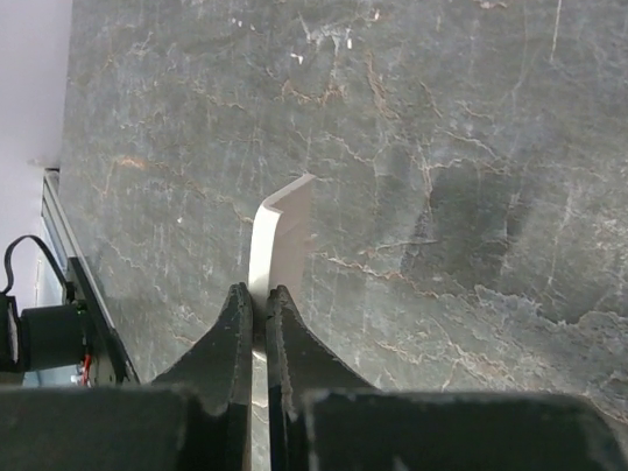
Prompt: What distance is the spot at <188, 117> from the camera at? Reply in plain English.
Response: Around 314 mm.

Prompt: Check which of the spot at <315, 386> and the thin white panel at pixel <283, 231> is farther from the camera. Reply in plain English.
Response: The thin white panel at pixel <283, 231> is further away.

Prompt: What is the true 3D distance from the spot at <49, 227> to the thin white panel at pixel <283, 231>? Reply in plain English.
Response: That's roughly 660 mm.

Prompt: Estimate the distance that separates the spot at <121, 114> and the spot at <206, 39>. Reply in plain English.
Response: That's roughly 165 mm.

Prompt: Depth reading at the spot at <49, 227>? Reply in plain English.
Response: The spot at <49, 227> sits about 681 mm away.

Prompt: What is the depth value of the spot at <121, 114>? Reply in plain English.
Response: It's 420 mm away.

Prompt: How far off is the spot at <621, 91> from whoever took this picture? Reply in plain English.
Response: Roughly 127 mm from the viewpoint.

